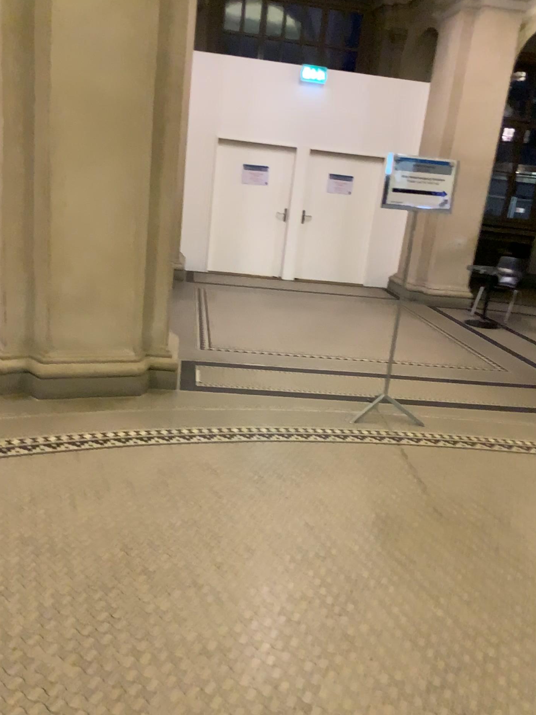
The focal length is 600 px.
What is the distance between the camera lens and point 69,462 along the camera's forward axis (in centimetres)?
311

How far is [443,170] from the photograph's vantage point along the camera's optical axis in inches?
150

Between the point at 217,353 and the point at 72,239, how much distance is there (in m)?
1.64

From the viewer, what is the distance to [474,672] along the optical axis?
2043 mm

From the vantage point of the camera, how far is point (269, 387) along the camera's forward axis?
454cm

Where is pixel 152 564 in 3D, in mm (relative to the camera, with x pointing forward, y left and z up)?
(2382, 456, -815)

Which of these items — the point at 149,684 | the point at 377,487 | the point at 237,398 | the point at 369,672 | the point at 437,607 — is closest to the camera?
the point at 149,684

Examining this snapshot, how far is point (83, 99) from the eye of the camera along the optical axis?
351 centimetres

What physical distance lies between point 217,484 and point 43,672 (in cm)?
134

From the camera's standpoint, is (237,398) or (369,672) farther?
(237,398)

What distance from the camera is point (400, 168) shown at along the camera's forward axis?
382cm

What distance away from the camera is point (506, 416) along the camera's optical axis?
452 centimetres

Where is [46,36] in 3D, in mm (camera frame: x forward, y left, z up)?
(3385, 1256, 1820)

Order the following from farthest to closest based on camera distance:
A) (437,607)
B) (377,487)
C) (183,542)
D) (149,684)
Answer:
(377,487), (183,542), (437,607), (149,684)

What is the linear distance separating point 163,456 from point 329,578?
49.0 inches

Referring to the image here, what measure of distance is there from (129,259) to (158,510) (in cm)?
184

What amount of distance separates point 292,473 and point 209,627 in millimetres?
1259

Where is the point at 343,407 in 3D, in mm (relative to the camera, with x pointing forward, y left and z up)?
(4305, -538, -358)

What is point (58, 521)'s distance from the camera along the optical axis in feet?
8.47

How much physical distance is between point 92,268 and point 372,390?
2269 mm

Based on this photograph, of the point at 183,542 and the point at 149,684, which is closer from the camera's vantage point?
the point at 149,684

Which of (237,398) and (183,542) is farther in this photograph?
(237,398)

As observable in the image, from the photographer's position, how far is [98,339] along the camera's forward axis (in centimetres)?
400
